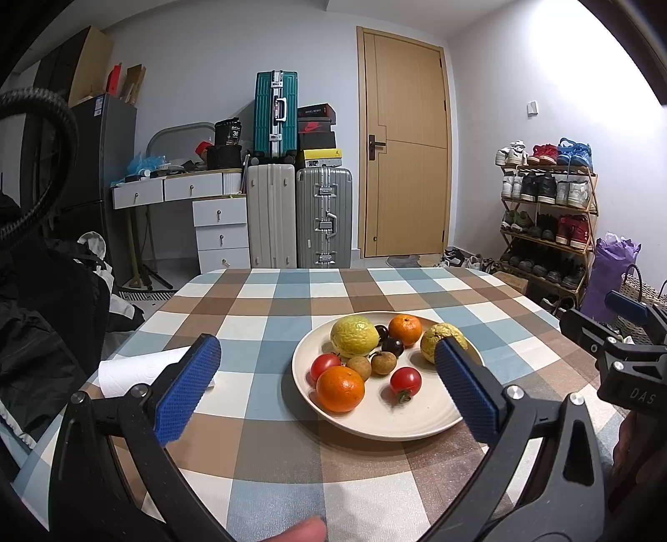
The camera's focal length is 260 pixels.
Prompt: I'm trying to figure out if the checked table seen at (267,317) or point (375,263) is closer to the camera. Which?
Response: The checked table seen at (267,317)

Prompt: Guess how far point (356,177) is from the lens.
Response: 2.05m

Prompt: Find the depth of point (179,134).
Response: 1.59m

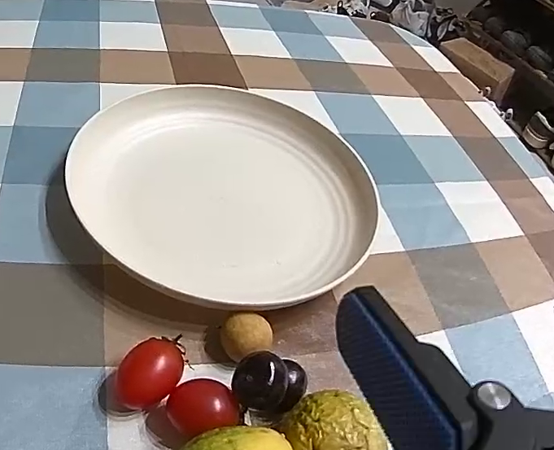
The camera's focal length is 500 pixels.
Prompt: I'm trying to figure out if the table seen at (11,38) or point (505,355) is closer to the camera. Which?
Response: Point (505,355)

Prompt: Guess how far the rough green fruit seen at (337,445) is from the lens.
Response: 0.19m

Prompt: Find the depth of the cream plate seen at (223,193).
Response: 0.33m

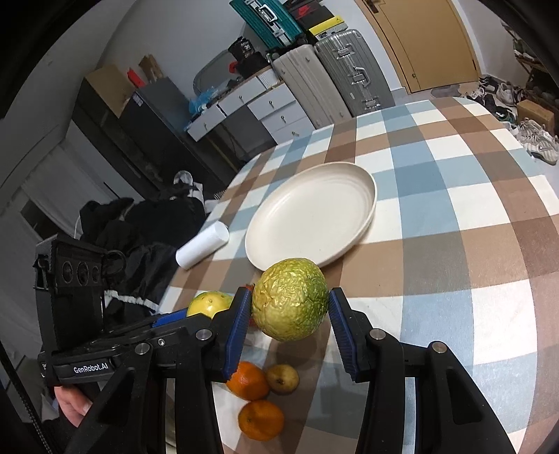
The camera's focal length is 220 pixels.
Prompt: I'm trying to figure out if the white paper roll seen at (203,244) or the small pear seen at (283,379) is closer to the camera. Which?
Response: The small pear

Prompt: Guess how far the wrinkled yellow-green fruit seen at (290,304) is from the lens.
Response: 0.10m

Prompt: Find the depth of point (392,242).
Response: 0.21m

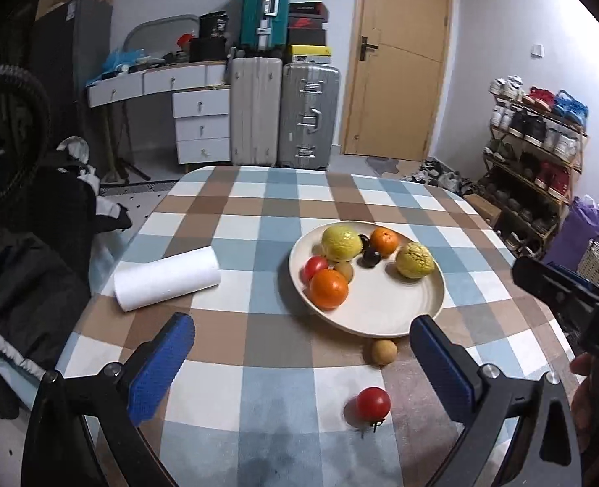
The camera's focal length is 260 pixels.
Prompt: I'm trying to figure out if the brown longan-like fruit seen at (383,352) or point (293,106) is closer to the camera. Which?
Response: The brown longan-like fruit seen at (383,352)

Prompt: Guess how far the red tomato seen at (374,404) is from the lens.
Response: 0.17m

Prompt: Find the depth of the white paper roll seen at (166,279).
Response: 0.25m

